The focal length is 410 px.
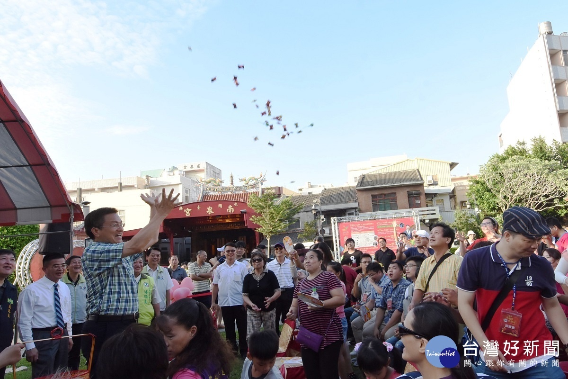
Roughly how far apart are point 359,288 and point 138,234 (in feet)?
16.4

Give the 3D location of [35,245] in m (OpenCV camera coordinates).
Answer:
(-6.19, 1.38, 10.24)

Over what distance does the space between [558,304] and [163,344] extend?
2328 mm

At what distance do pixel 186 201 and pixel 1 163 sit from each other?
3337 cm

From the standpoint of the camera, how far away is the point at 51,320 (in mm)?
4566

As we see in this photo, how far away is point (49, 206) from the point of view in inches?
246

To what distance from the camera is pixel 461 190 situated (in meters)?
38.4

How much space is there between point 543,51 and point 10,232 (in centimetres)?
3255

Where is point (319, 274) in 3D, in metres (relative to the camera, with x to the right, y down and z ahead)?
(0.38, 0.89, 4.32)

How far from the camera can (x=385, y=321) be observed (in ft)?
17.8

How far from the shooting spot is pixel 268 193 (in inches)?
1033

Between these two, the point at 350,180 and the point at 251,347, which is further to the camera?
the point at 350,180

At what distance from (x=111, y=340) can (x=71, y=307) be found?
3.90 meters

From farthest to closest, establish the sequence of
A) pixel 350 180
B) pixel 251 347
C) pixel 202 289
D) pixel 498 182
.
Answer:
pixel 350 180 → pixel 498 182 → pixel 202 289 → pixel 251 347

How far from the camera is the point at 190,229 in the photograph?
85.5 ft

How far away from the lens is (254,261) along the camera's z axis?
254 inches

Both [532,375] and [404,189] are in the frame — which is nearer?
[532,375]

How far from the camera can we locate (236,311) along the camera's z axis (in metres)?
6.80

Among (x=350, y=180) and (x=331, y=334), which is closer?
(x=331, y=334)

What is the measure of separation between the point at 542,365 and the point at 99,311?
117 inches

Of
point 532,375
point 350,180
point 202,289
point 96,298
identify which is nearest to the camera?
point 532,375

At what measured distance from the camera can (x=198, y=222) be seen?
2433cm

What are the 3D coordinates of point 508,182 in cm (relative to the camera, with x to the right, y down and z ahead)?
(1328, -41, 2434)
